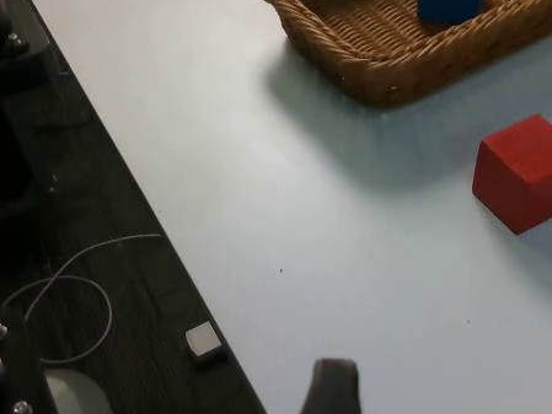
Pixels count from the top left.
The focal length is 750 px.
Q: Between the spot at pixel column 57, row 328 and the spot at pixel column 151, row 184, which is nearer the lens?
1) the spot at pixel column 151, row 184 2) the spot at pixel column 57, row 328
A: 1) the spot at pixel column 151, row 184
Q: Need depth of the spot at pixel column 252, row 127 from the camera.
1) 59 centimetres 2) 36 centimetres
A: 1) 59 centimetres
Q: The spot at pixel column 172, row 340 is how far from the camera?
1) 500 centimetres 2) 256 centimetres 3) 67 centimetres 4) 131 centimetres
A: 4) 131 centimetres
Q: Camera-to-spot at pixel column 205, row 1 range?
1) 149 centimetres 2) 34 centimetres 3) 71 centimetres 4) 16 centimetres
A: 3) 71 centimetres
